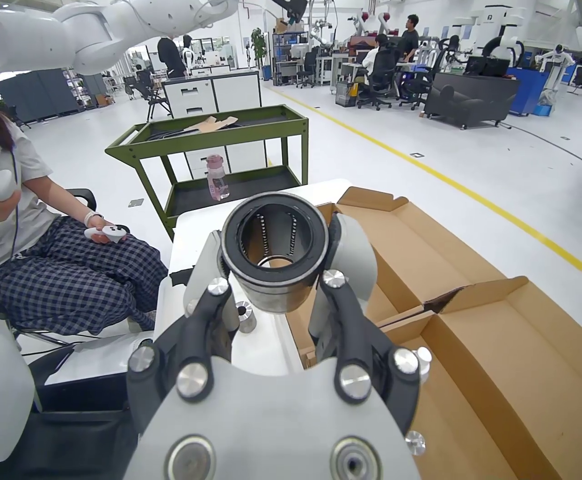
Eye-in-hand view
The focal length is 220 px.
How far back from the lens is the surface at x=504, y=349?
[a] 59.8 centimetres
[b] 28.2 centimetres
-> [b]
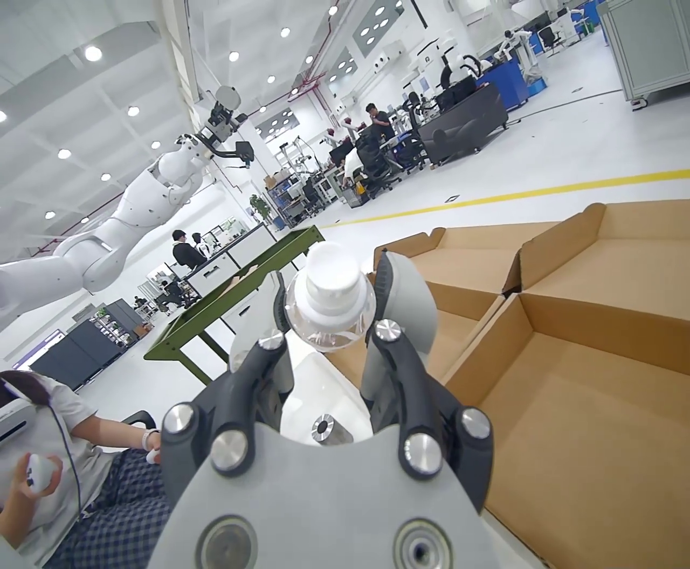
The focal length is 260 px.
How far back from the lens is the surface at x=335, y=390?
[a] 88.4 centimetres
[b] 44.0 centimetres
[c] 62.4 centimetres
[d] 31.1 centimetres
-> [b]
